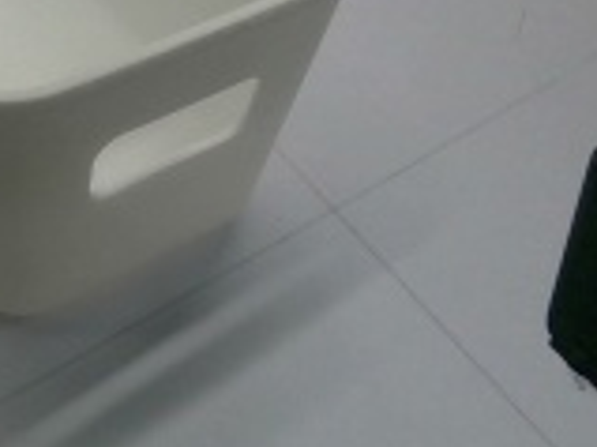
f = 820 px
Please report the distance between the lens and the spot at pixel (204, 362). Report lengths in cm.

20.9

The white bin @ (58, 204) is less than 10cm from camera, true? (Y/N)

N

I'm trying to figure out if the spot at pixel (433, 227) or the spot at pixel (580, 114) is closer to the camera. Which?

spot at pixel (433, 227)

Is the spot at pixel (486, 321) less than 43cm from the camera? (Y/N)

Y

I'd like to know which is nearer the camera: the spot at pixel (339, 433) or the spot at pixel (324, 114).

spot at pixel (339, 433)

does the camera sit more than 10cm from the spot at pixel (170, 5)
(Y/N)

Y

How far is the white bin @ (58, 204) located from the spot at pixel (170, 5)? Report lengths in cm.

9.8

